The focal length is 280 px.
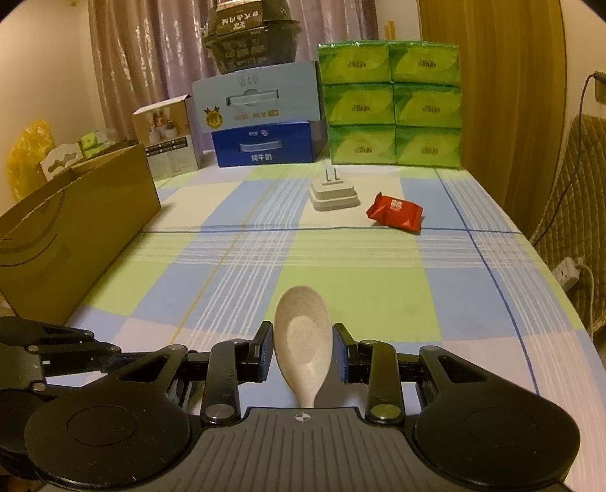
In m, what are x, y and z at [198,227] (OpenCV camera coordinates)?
(-0.152, -0.049, 0.392)

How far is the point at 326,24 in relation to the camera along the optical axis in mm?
1078

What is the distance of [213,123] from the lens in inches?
21.60

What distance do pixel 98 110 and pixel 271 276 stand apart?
218.5 cm

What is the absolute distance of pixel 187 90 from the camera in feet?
4.49

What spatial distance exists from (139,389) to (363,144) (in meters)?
0.54

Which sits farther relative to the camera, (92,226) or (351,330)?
(92,226)

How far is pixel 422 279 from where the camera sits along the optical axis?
0.26 meters

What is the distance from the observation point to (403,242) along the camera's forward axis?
0.31 metres

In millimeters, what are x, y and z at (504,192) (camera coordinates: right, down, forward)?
(630, -215, 700)

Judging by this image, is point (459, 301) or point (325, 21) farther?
point (325, 21)

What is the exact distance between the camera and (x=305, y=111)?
1.642 feet

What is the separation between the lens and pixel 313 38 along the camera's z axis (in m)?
1.13

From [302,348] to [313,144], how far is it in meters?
0.50

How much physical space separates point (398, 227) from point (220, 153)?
0.45 meters

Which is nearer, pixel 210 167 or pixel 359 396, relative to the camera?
pixel 359 396

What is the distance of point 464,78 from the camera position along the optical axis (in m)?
0.53

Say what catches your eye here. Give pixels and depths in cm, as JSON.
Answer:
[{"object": "plug adapter", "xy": [333, 192], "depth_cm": 37.8}, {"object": "desk", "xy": [341, 273], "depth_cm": 28.0}, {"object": "table", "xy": [379, 273], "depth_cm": 27.4}, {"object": "cardboard box", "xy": [76, 234], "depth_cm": 26.8}]
